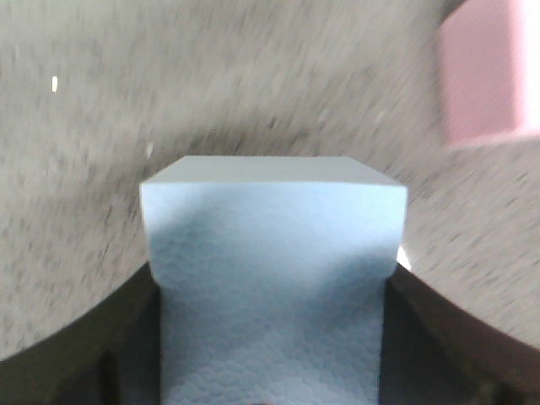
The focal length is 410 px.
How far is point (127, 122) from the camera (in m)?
0.22
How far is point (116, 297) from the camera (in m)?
0.09
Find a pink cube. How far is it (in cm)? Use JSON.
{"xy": [490, 37], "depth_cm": 17.3}
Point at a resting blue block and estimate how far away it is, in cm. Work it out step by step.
Pixel: (272, 249)
Opposite edges: (156, 280), (384, 280)
Apparent span = 384 - 156 = 228 px
Real span: about 5.2 cm
Depth = focal length * real span / apparent span = 410 * 5.2 / 228 = 9.4 cm
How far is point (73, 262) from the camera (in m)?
0.21
